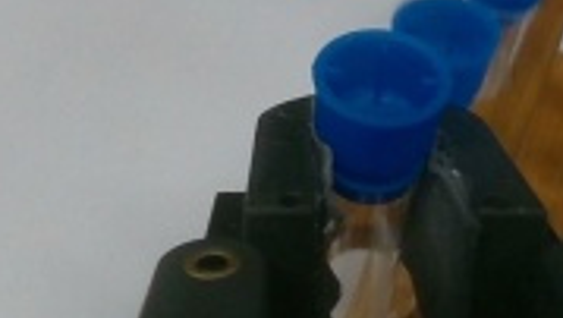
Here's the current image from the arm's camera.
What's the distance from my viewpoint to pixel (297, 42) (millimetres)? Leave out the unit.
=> 295
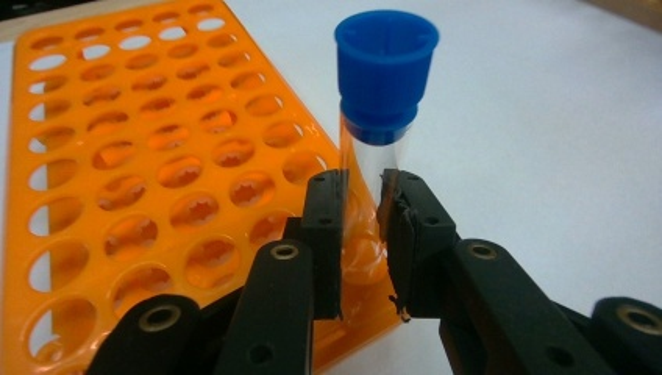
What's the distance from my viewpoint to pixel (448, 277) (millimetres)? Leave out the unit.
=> 73
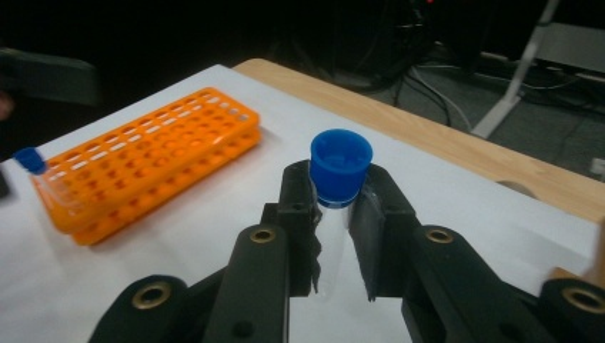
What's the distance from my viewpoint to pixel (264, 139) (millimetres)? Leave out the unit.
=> 438
